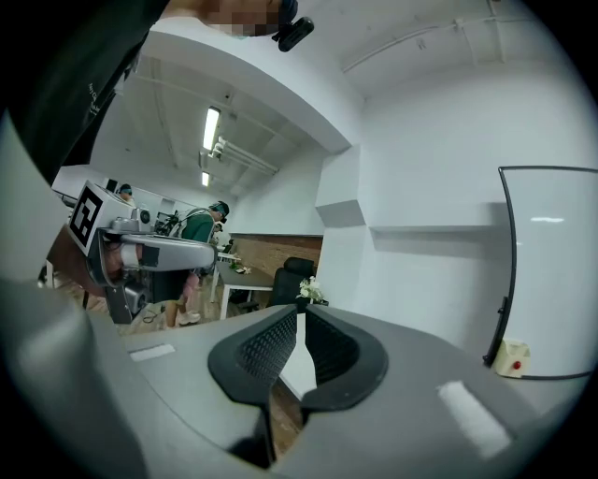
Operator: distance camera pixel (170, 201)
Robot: 4175 mm
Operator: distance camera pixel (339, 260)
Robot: 1058 mm
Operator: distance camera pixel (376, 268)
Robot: 985 mm
